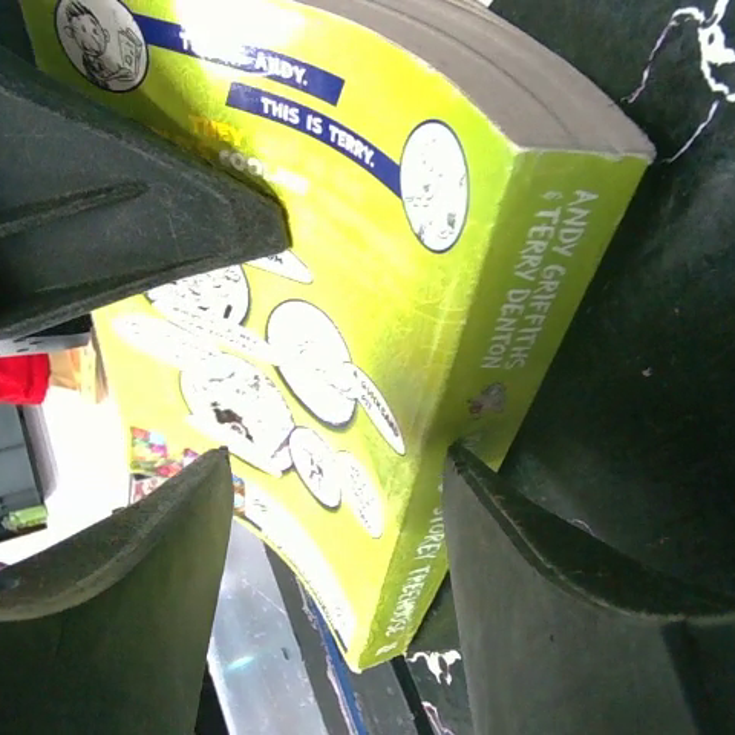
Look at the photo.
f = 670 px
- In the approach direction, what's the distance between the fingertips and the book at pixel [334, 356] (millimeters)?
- Estimated 23 mm.
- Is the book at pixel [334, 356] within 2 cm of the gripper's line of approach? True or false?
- true
